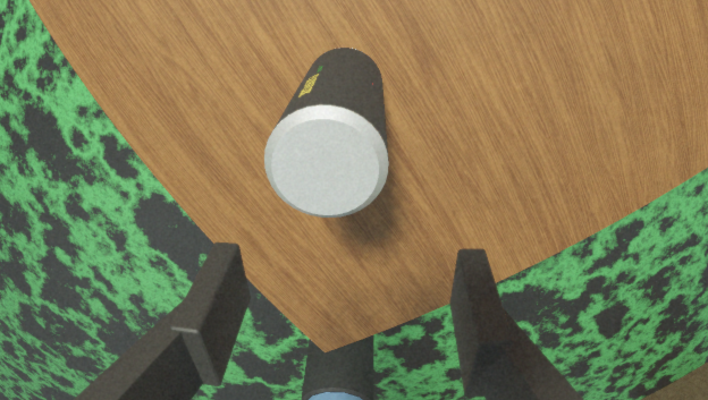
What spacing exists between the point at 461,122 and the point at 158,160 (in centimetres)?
24.6

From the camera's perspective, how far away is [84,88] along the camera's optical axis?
45.50 inches

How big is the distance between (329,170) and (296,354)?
5.737 ft

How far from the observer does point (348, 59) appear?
23.8 cm

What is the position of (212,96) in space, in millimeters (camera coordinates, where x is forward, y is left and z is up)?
(295, 106, 76)

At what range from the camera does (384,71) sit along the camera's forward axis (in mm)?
282

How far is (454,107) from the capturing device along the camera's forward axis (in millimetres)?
292

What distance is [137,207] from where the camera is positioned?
1388 millimetres

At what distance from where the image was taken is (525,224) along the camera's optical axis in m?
0.34

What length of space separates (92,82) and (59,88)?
47.50 inches

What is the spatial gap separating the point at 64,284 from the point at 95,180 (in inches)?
28.29

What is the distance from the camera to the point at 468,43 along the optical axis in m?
0.27

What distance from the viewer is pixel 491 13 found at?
0.26m

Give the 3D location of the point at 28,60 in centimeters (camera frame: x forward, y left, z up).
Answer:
(109.9, 114.2, 46.7)

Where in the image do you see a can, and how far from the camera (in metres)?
(331, 137), 0.165 metres
